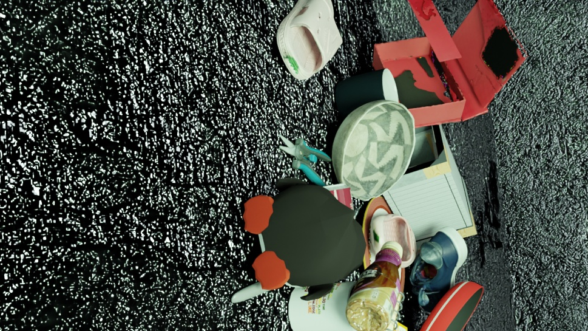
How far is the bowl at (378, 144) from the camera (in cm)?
96.8
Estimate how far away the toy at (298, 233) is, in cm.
73.9
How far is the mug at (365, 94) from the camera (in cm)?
103.2
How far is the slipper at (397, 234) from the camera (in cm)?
106.6
